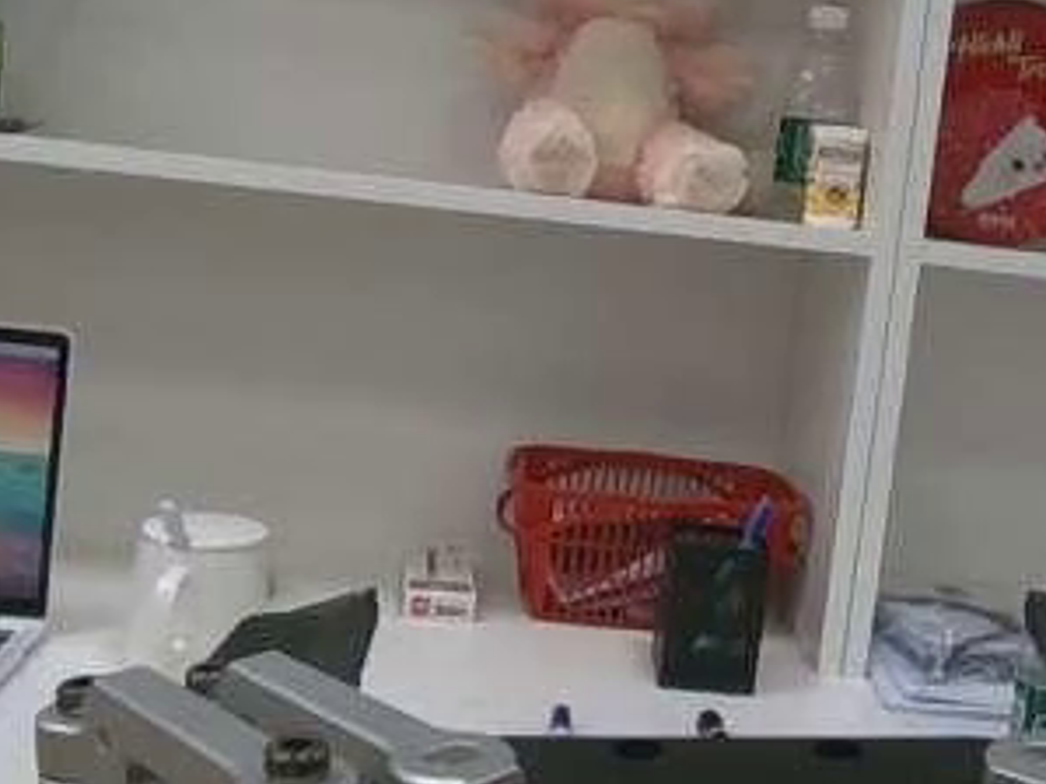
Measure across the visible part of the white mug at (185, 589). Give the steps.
True size ~ 9.0 cm
Edges: (133, 582), (268, 602)
Size in the image = sqrt((268 - 133)**2 + (602 - 582)**2) = 136 px
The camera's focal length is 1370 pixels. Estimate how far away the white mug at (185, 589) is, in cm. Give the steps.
Distance = focal length * true size / size in the image = 1370 * 9.0 / 136 = 90.7 cm
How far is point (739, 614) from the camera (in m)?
1.01
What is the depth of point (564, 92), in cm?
113.3
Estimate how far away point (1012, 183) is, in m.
1.22
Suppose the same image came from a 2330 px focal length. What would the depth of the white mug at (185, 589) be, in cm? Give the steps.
Distance = focal length * true size / size in the image = 2330 * 9.0 / 136 = 154.2 cm
